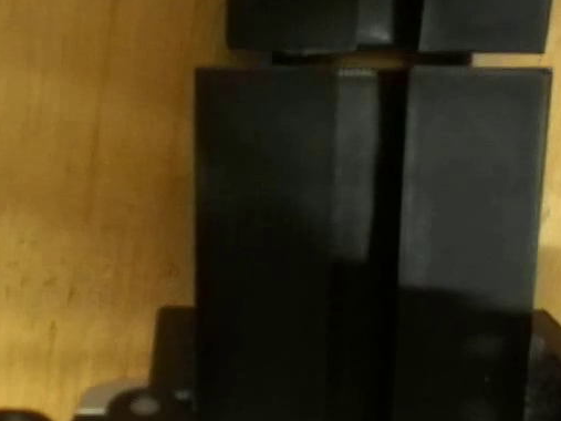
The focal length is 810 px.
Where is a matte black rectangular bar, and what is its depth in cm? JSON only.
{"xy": [474, 156], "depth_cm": 13.8}
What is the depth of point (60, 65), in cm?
17.4
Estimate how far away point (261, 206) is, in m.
0.140
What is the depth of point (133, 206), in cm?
18.3
